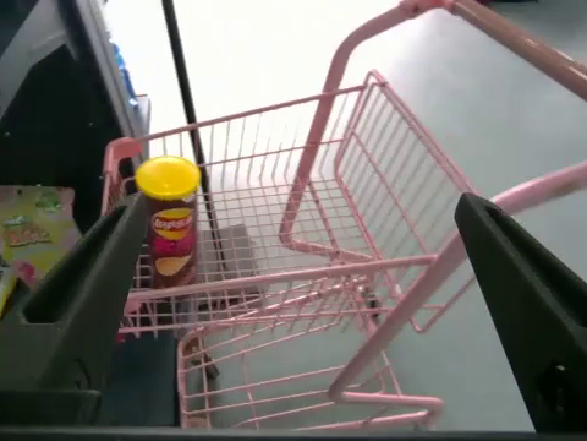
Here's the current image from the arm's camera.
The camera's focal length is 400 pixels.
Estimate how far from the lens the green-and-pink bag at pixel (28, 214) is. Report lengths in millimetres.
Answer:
571 mm.
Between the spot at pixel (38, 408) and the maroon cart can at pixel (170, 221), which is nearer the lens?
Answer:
The spot at pixel (38, 408).
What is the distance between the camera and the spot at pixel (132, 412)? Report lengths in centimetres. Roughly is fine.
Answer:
91 cm.
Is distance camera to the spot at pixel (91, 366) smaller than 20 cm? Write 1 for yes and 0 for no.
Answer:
1
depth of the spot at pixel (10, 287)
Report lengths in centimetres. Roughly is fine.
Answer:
66 cm.
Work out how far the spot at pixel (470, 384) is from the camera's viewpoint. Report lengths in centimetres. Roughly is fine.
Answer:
113 cm.
